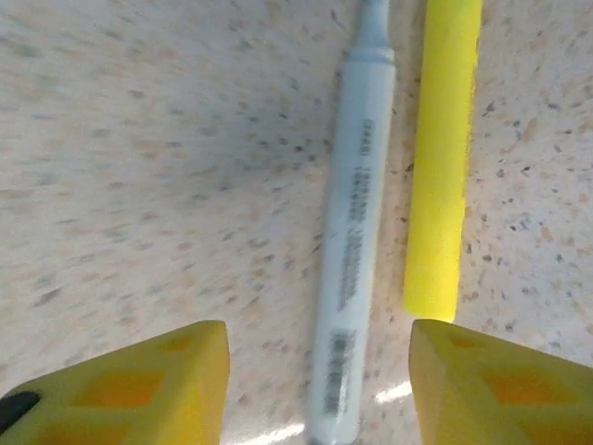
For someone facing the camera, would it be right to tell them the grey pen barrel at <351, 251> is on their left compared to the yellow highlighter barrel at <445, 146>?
no
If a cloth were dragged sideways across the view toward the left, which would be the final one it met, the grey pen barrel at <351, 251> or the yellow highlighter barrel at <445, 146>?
the grey pen barrel
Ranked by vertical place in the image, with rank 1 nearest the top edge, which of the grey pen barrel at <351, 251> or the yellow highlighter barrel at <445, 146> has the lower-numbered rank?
the yellow highlighter barrel
